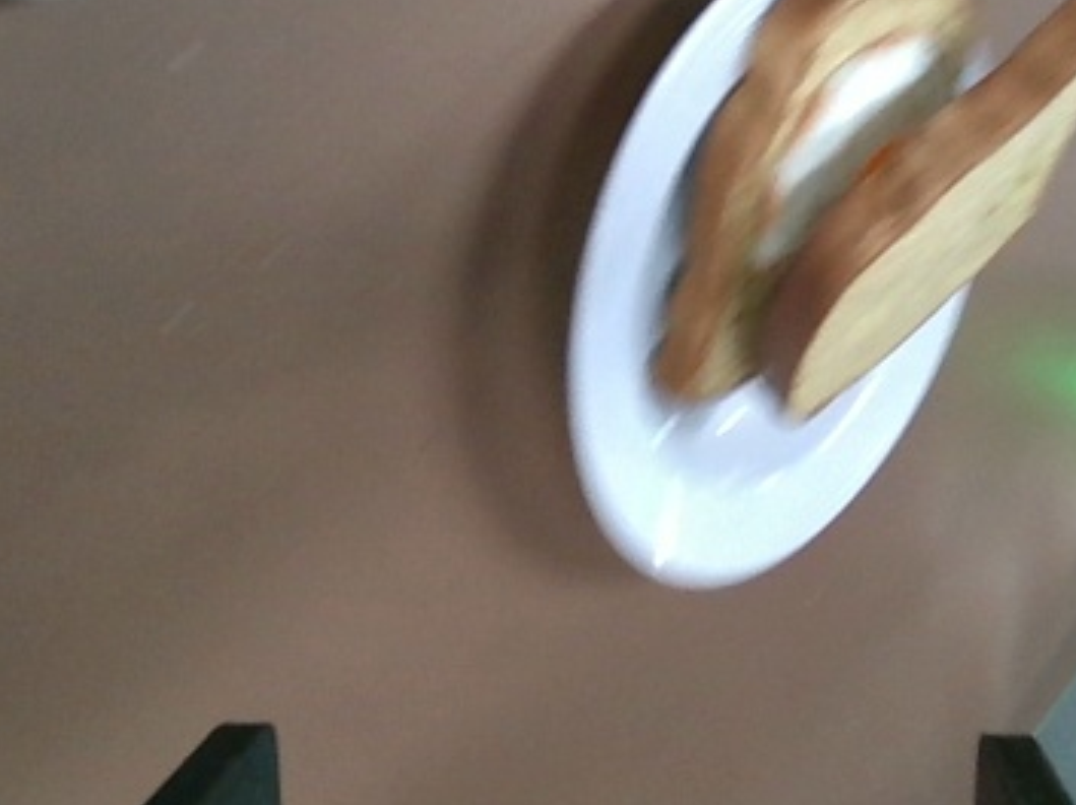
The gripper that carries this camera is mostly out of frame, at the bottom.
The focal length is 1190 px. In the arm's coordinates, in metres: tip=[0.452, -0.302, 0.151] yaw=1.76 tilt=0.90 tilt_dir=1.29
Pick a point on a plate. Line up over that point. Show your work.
Plate: pixel (714, 498)
Where the gripper would land: (122, 437)
Offset right in the image ≈ 0.171 m
Offset up in the image ≈ -0.090 m
Image right, in the arm's axes = (cos(yaw), sin(yaw)) = (cos(1.76), sin(1.76)) = (-0.188, 0.982)
Image up, in the arm's axes = (-sin(yaw), cos(yaw)) = (-0.982, -0.188)
Move = offset right · image right + offset up · image up = 0.171 · (-0.188, 0.982) + (-0.090) · (-0.982, -0.188) = (0.056, 0.185) m
Target = tip + move = (0.452, -0.302) + (0.056, 0.185) = (0.508, -0.117) m
Length of the move = √(0.056² + 0.185²) = 0.193 m
Already lined up (within 0.02 m)? 0.193 ≥ 0.02, so no
